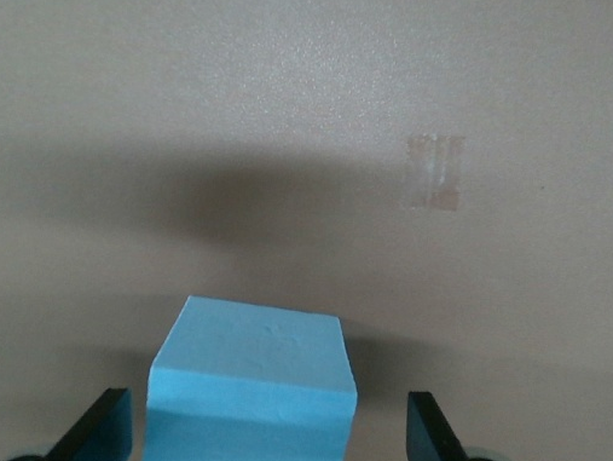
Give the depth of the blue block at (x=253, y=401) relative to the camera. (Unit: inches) 5.4 inches
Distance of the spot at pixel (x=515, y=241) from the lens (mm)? 194 millimetres
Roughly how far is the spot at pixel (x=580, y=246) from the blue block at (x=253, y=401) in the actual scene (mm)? 149 millimetres
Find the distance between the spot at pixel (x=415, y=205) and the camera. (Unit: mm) 188 millimetres
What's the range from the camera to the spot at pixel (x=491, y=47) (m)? 0.178 metres
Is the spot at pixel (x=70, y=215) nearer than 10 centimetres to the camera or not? no
